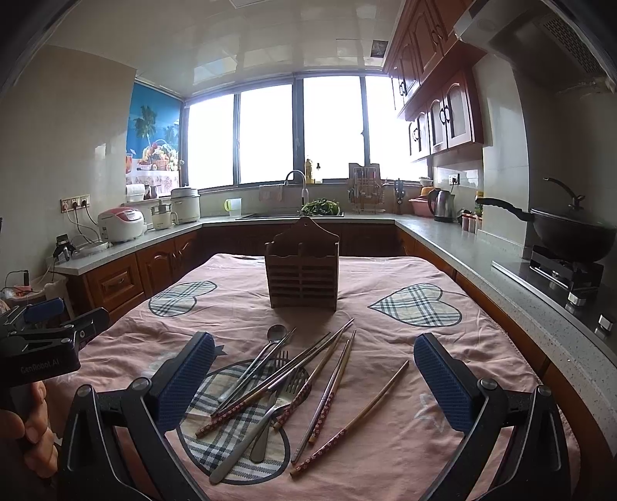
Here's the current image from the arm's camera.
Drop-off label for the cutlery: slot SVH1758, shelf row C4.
Prompt: what is distance between the fork near column 276, row 389 and the wooden utensil holder near column 302, row 266
Response: 25.1 cm

Prompt: Could you tell me how far apart the point near column 277, row 332 and pixel column 224, row 386 really are?
Response: 14.4 cm

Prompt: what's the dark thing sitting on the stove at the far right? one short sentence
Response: It's a dark wok with a lid and a long handle.

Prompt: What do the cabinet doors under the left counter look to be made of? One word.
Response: Wood

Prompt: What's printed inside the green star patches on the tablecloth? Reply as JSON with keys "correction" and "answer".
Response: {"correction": "the patches are hearts, not stars", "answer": "a plaid check pattern"}

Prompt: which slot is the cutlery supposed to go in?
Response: Slot SVH1758

Prompt: How much distance separates the camera from the fork near column 276, row 389?
Response: 27.4 cm

